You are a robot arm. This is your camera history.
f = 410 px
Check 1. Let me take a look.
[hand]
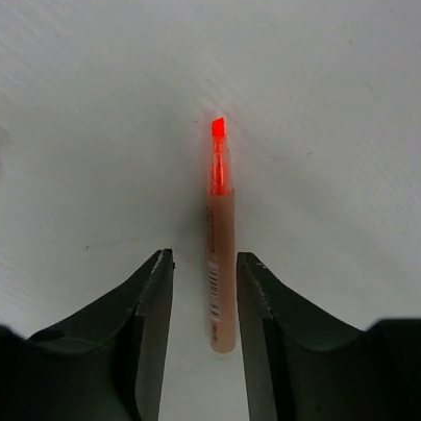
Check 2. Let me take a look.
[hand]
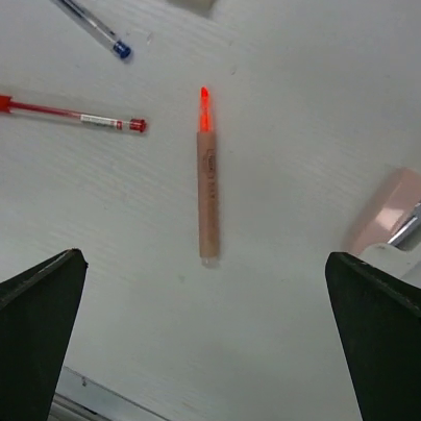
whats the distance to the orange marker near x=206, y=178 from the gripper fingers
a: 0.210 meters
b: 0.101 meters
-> b
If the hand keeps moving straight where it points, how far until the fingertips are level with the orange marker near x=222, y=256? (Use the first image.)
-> 0.007 meters
